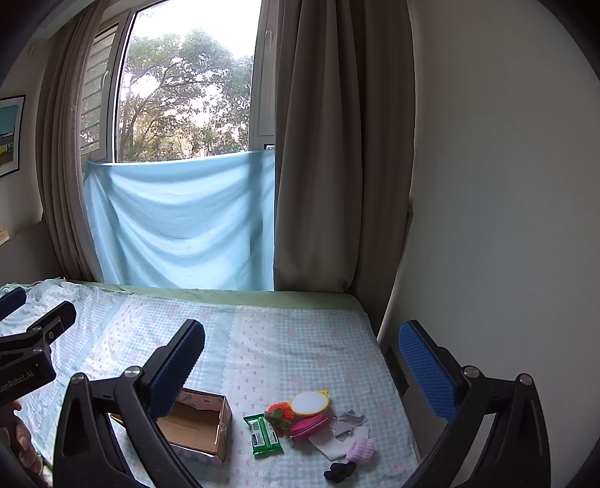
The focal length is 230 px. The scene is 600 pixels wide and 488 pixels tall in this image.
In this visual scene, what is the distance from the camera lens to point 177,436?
40.8 cm

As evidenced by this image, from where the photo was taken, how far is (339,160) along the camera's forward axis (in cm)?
79.2

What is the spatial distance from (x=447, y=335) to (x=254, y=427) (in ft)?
2.045

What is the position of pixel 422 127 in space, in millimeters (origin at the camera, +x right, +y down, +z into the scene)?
(480, -510, 712)

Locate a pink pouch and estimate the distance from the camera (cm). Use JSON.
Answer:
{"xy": [309, 426], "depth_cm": 43.8}

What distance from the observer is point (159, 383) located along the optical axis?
0.063 meters

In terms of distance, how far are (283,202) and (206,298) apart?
1.785 ft

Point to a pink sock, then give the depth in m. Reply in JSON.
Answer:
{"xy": [361, 449], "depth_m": 0.379}

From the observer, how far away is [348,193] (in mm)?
860

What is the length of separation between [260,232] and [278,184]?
350 mm

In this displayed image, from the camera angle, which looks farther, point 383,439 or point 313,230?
point 313,230

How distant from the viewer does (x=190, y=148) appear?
101.9 cm

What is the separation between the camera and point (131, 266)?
1186 mm

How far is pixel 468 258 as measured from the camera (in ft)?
1.729

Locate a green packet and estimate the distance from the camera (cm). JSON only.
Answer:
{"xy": [263, 436], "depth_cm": 44.1}

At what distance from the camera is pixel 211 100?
933 mm

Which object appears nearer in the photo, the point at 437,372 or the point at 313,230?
the point at 437,372

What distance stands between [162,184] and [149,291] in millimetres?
553

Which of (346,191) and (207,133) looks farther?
(207,133)

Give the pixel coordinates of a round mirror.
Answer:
(310, 404)

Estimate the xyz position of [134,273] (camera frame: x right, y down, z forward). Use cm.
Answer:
(-107.7, 11.2, 120.7)
